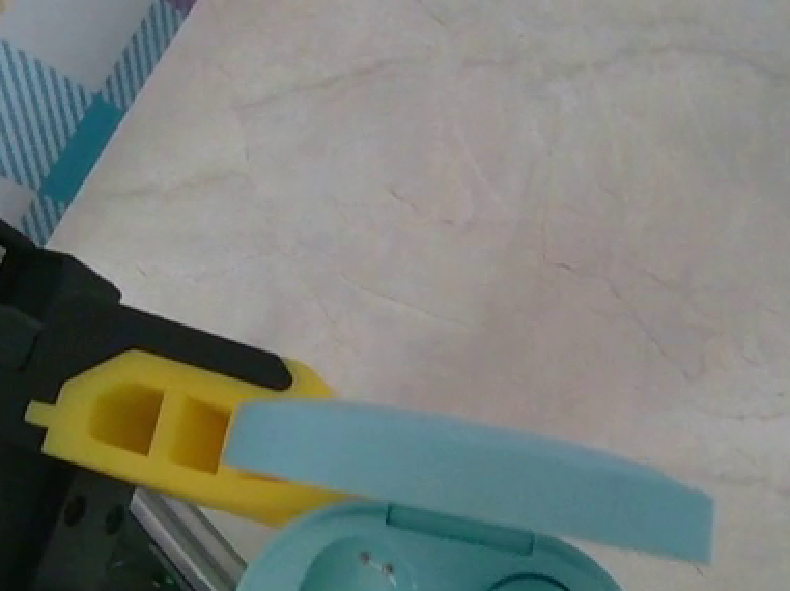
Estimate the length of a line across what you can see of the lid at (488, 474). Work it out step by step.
True span ≈ 5.6 cm
Opposite edges: (233, 424), (709, 519)
Apparent span = √((709 − 233)² + (519 − 424)²) = 485 px
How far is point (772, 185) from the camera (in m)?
0.357
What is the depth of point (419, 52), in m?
0.461
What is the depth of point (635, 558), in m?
0.354
